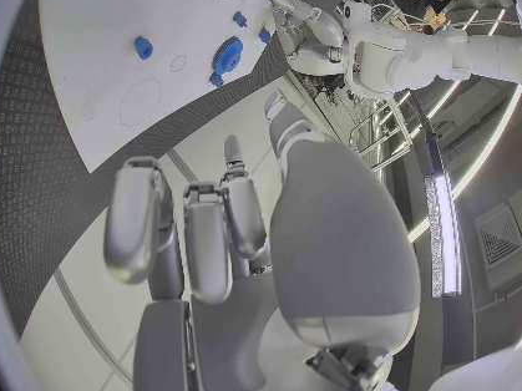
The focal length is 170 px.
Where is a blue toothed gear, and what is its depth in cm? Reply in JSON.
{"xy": [227, 57], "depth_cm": 25.2}
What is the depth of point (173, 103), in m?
0.238
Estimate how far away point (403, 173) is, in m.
2.524
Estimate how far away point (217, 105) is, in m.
0.416
